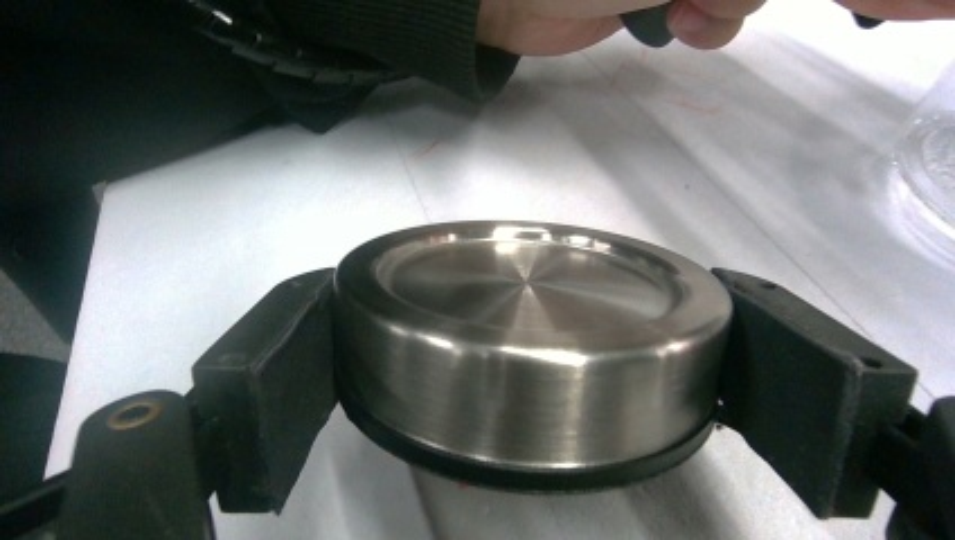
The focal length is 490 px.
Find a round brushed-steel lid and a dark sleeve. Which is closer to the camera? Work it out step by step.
Round brushed-steel lid: pixel (528, 338), depth ≈ 6.7 cm
Dark sleeve: pixel (413, 34), depth ≈ 14.7 cm
Comparison: 6.7 < 14.7
Closer to the camera: round brushed-steel lid
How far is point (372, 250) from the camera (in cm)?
9.4
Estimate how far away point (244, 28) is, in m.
0.149
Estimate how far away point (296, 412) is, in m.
0.072
